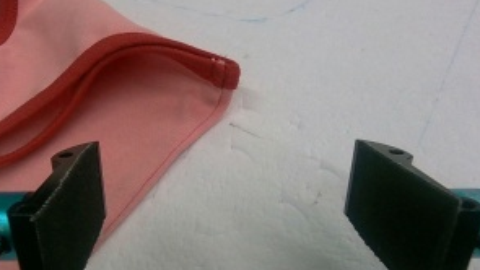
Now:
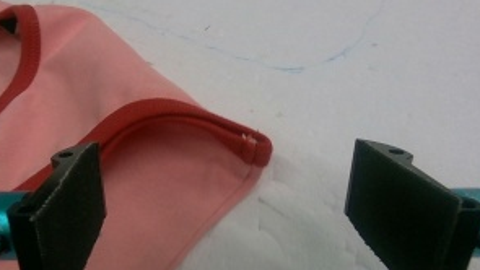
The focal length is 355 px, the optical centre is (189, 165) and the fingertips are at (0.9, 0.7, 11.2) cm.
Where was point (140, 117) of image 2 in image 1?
[117, 48]
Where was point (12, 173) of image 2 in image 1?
out of view
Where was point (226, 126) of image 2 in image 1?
[197, 53]
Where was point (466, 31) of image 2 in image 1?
out of view
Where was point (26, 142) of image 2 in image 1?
[4, 89]
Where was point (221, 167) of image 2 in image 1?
[194, 97]
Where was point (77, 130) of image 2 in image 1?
[54, 72]
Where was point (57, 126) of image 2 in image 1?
[35, 72]
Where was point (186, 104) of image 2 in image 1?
[159, 37]
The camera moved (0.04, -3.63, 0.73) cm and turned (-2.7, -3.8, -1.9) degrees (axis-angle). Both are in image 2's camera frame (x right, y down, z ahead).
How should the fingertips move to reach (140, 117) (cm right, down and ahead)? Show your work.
In image 1: (117, 48)
Lens distortion: small
With the camera's turn undone = (117, 48) rotated by (2.7, 3.8, 1.9) degrees = (144, 29)
Shift in y = 29 − 117 = -88 px
Pixels from centre = 29 − 165 = -136 px
Depth = (focal length × move down − pixels from centre × move ahead) ÷ shift = (355 × (-3.63) − (-136) × 0.73) ÷ (-88) = (-1288.65 − (-99.28)) ÷ (-88) = -1189.37 ÷ (-88) = 13.5 cm
Right of the camera = (x − centre x) × depth ÷ focal length = (140 − 189) × 13.5 ÷ 355 = -1.9 cm
Down from the camera = (y − centre y) × depth ÷ focal length = (117 − 165) × 13.5 ÷ 355 = -1.8 cm
Offset = (right, down, depth) − fingertips = (-1.9, -1.8, 13.5) − (0.9, 0.7, 11.2) = (-2.8, -2.5, 2.3) cm
If I closed now, would that point be between the fingertips? no
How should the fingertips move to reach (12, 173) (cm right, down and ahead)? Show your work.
In image 1: out of view, so can't triangulate
Estimated depth ≈ 15.2 cm
Right of the camera = (x − centre x) × depth ÷ focal length = (12 − 189) × 15.2 ÷ 355 = -7.6 cm
Down from the camera = (y − centre y) × depth ÷ focal length = (173 − 165) × 15.2 ÷ 355 = 0.3 cm
Offset = (right, down, depth) − fingertips = (-7.6, 0.3, 15.2) − (0.9, 0.7, 11.2) = (-8.5, -0.4, 4.0) cm
If I closed now, would that point be between the fingertips? no
